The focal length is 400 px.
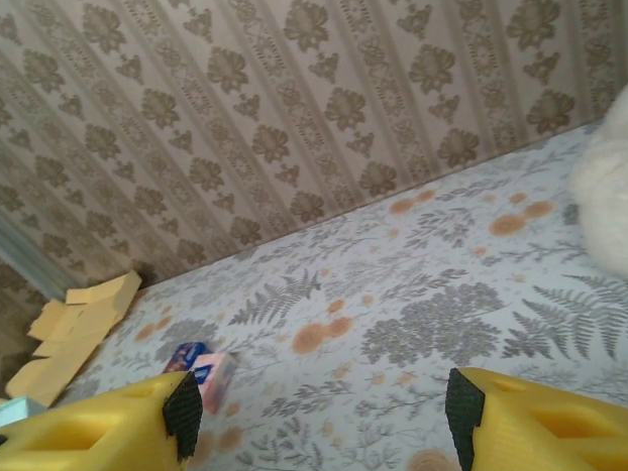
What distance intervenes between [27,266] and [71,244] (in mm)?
117

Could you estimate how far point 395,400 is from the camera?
367mm

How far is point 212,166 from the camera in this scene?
717 mm

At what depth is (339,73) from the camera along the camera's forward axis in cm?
59.8

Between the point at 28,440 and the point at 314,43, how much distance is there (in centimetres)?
60.7

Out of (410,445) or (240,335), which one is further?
(240,335)

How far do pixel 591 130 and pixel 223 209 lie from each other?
616 millimetres

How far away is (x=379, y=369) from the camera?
404 millimetres

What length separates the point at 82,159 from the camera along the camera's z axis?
0.74 metres

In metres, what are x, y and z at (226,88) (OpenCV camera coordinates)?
(-0.140, -0.236, 0.632)

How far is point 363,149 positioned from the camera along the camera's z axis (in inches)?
26.15

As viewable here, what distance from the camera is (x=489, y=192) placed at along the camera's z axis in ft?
1.80

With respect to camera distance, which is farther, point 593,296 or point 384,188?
point 384,188

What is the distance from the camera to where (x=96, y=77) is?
64.8 cm

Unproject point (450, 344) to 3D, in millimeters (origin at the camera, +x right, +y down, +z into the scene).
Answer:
(136, 108, 387)

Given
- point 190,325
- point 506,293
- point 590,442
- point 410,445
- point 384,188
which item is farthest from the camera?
point 384,188

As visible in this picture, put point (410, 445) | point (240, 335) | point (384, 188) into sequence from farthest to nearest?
1. point (384, 188)
2. point (240, 335)
3. point (410, 445)

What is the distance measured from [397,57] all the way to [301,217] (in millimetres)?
324

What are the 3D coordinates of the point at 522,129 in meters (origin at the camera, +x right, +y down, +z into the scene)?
(0.329, -0.167, 0.614)

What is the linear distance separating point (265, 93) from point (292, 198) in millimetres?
193

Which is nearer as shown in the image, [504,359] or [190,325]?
[504,359]

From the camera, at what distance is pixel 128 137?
70.4 cm

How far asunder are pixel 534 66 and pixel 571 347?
42.5 cm
